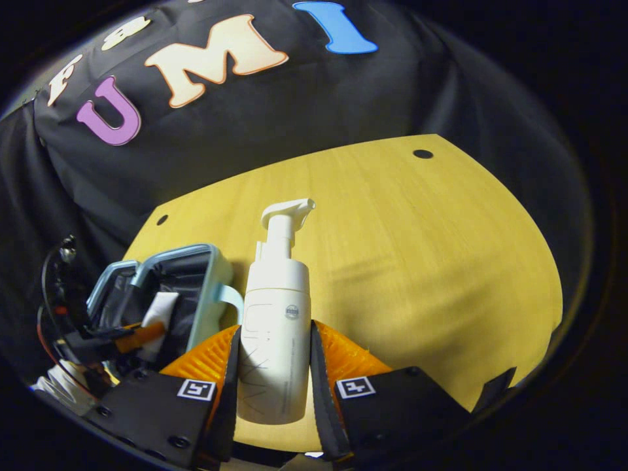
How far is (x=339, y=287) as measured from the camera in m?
0.284

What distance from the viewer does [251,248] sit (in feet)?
1.242

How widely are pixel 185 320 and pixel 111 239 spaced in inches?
34.90

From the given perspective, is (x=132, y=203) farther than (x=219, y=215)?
Yes

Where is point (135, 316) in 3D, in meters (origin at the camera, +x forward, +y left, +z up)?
(0.258, 0.331, -0.179)

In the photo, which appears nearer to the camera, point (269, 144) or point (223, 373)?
point (223, 373)

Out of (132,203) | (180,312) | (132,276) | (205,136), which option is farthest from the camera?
(132,203)

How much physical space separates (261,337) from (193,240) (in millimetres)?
438

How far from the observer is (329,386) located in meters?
0.069

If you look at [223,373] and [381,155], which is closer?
[223,373]

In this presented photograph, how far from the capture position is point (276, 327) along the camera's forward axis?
0.354 ft

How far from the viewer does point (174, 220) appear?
553 millimetres

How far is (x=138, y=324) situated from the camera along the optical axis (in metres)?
0.221

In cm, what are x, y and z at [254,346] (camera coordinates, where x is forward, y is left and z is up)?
(10.0, 3.1, -7.2)

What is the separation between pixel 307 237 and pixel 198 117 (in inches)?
20.06

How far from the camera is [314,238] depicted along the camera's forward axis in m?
0.357

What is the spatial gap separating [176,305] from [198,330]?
160 mm

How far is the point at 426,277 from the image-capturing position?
0.260m

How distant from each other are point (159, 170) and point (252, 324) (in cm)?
73.2

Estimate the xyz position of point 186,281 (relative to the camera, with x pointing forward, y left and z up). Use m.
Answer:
(0.354, 0.255, -0.107)

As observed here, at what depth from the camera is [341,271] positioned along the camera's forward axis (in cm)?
30.1

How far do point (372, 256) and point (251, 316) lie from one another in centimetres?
23.0

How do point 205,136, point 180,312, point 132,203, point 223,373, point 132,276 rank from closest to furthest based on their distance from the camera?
point 223,373
point 180,312
point 132,276
point 205,136
point 132,203
